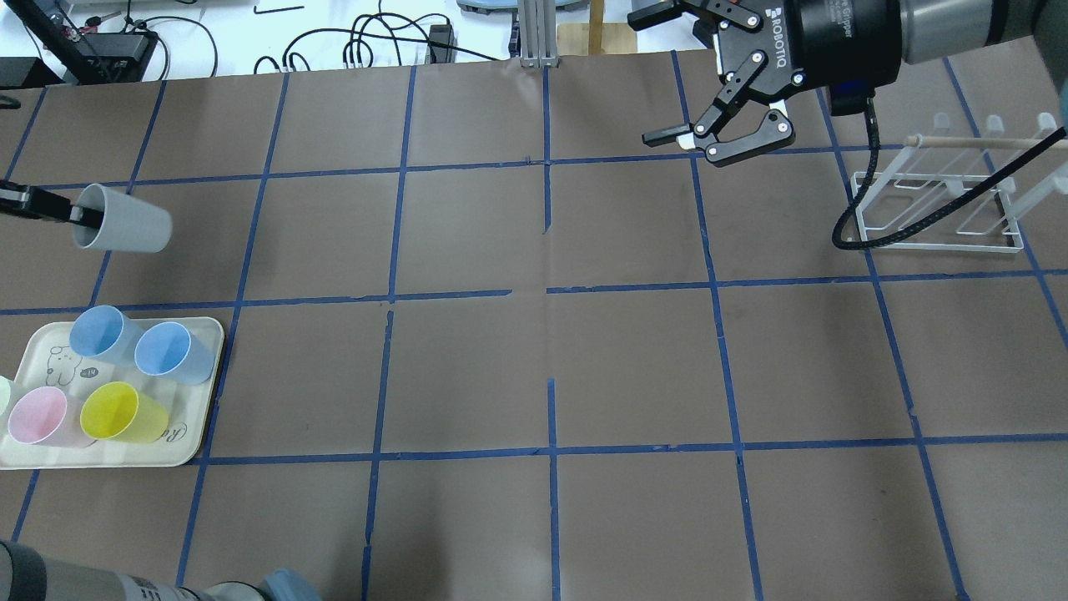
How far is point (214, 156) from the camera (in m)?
1.033
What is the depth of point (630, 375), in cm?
82.6
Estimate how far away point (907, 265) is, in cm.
86.8
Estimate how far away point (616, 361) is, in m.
0.833
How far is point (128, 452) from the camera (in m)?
0.813
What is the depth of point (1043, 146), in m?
0.329
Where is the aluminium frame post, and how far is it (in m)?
(537, 17), 0.969 m
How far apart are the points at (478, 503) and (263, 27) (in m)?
1.127
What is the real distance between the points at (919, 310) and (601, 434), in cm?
49.3
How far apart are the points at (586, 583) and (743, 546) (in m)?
0.199
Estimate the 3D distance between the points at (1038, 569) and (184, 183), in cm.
135.3
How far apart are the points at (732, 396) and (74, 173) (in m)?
1.171
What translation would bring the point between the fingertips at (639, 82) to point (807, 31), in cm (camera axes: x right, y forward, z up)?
8.9, -8.6, -0.1
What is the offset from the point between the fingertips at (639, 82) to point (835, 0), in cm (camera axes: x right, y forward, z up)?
10.2, -9.6, 1.4
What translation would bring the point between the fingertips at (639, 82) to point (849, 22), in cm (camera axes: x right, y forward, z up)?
11.0, -9.6, 0.0
